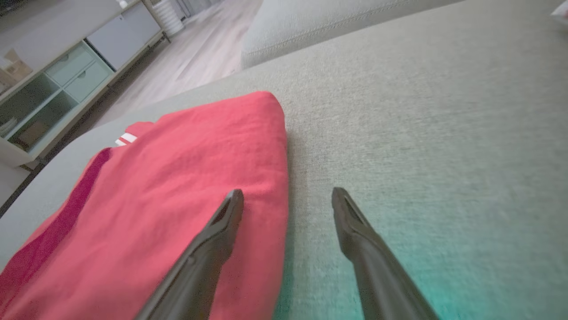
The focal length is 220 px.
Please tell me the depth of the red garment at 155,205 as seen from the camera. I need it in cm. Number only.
11.0
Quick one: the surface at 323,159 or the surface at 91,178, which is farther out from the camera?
surface at 91,178
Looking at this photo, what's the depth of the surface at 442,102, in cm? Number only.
14.0
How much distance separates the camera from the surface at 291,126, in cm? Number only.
17.7
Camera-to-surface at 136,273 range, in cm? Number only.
9.9
